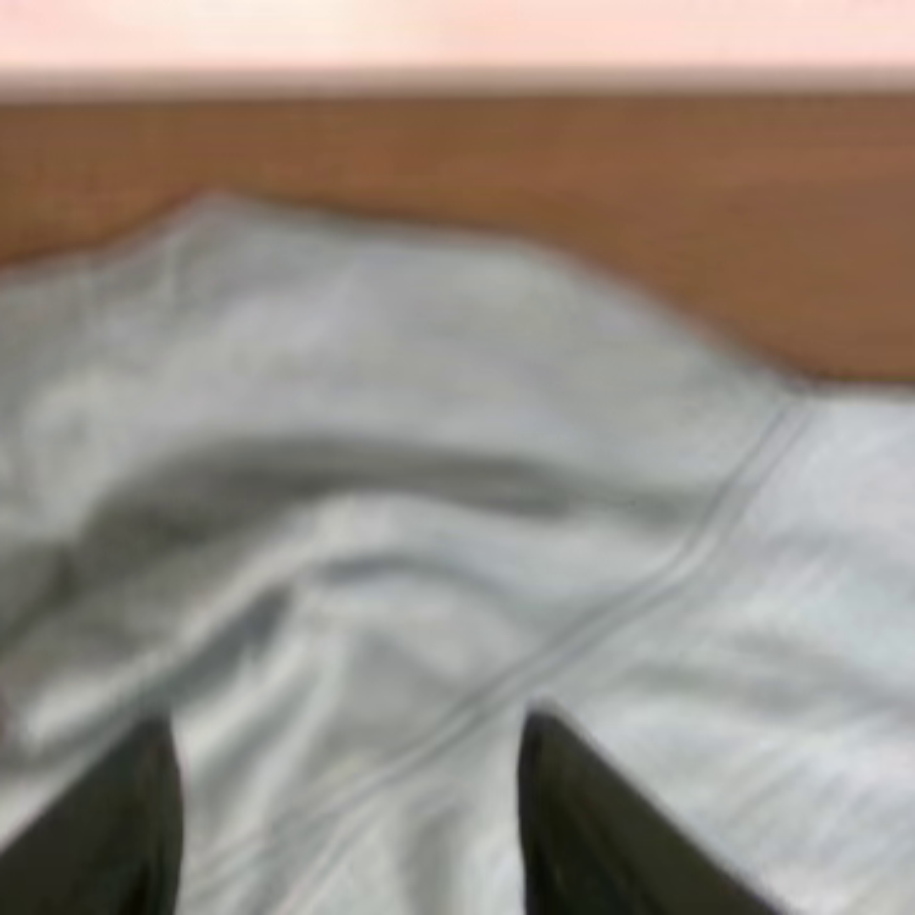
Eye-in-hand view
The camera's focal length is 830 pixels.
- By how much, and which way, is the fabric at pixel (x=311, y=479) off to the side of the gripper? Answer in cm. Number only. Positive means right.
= -1
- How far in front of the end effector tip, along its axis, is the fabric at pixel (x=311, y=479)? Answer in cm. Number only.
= 10
